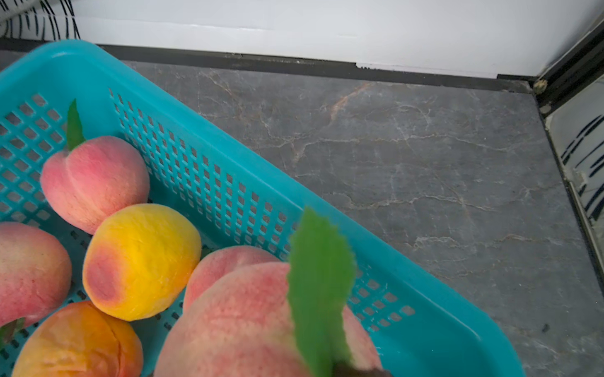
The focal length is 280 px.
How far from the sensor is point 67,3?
12.84 inches

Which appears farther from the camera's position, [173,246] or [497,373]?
[173,246]

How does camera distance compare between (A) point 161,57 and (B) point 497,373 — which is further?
(A) point 161,57

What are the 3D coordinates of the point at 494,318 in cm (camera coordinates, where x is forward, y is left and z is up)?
(25.1, -15.9, -10.3)

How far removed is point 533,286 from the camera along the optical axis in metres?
0.27

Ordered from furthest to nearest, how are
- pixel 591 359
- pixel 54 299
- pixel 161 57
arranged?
pixel 161 57 > pixel 591 359 > pixel 54 299

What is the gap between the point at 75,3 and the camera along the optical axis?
328 mm

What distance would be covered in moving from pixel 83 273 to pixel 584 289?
0.40 m

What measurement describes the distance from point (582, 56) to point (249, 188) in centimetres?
41.9

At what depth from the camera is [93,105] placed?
0.21m

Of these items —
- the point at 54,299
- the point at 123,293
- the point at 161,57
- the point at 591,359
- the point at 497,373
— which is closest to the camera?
the point at 497,373

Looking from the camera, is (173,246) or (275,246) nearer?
(173,246)

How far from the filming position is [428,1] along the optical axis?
1.140ft

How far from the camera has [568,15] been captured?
361 mm

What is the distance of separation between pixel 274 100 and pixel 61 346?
0.28m

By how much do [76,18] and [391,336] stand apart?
1.600 feet

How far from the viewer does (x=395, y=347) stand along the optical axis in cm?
18.3

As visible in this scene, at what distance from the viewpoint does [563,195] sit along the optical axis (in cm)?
31.2

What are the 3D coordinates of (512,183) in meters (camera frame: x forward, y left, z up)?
(0.312, -0.211, 0.003)

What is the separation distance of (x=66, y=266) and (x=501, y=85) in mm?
500

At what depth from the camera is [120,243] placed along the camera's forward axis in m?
0.16

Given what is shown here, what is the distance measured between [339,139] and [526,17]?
0.26 m

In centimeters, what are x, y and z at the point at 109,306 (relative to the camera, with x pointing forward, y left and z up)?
(15.8, 12.1, -6.9)
